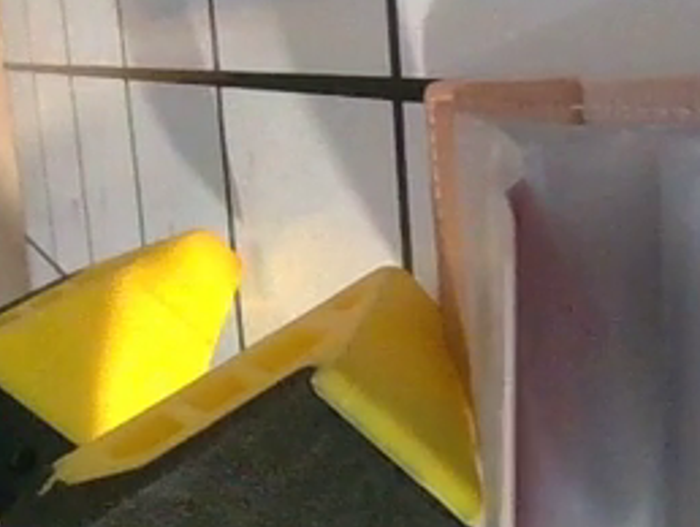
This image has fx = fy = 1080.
<question>I wonder if the surface at 402,80 is further away from the camera than the surface at 123,340.</question>
<answer>no</answer>
<question>In this photo, does the surface at 492,234 lie less than 20 cm from the point the shot was taken from?</question>
<answer>yes</answer>
<question>Of the surface at 538,215 and the surface at 465,251, which has the smaller depth? Reply in plain English.</question>
<answer>The nearer to the camera, of the surface at 538,215 and the surface at 465,251, is the surface at 538,215.</answer>
<question>Straight-line distance, the surface at 538,215 to the surface at 492,234? Use cm. A rough figure will do. Reply in plain English.</question>
<answer>The surface at 492,234 lies at a distance from the surface at 538,215 of about 1 cm.</answer>
<question>What's the z-distance of the surface at 470,517 from the camera? Use cm. A rough figure will do. Reply in plain English.</question>
<answer>The depth at the surface at 470,517 is 15 cm.</answer>
<question>The surface at 20,101 — depth? Use cm. A rough figure will do. Reply in plain English.</question>
<answer>The z-distance from the camera to the surface at 20,101 is 60 cm.</answer>
<question>how far the surface at 20,101 from the surface at 123,340
Use cm. A rough figure will do. Reply in plain English.</question>
<answer>The vector from the surface at 20,101 to the surface at 123,340 has a length of 38 cm.</answer>
<question>What distance separates the surface at 470,517 from the surface at 465,251? Use cm. A rough figure will do. Reply in plain English.</question>
<answer>The surface at 465,251 lies at a distance from the surface at 470,517 of about 4 cm.</answer>
